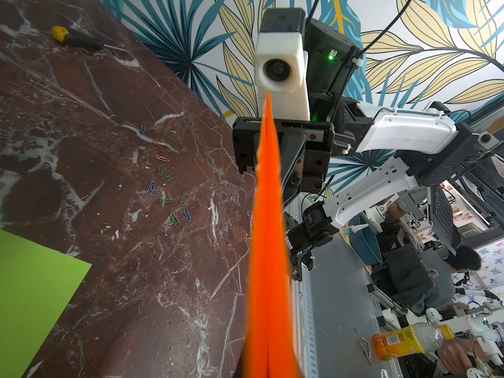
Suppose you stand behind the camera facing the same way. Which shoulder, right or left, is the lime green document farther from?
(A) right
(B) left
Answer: (A) right
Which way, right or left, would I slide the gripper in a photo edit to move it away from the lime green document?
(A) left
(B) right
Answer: (B) right
